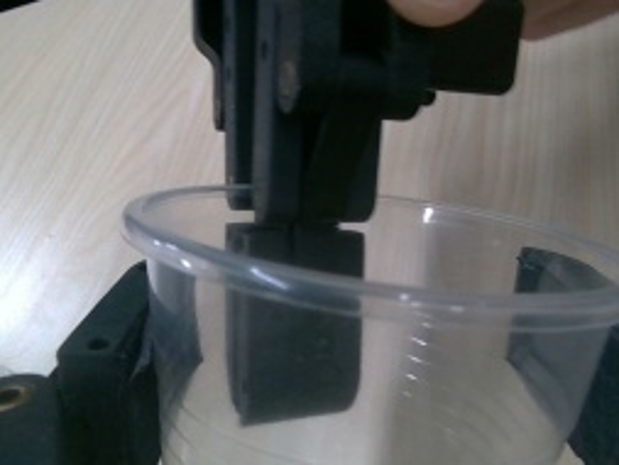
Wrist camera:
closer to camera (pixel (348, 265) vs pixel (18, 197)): Pixel (348, 265)
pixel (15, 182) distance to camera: 32.0 cm
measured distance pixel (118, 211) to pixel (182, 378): 21.7 cm
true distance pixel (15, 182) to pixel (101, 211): 8.9 cm
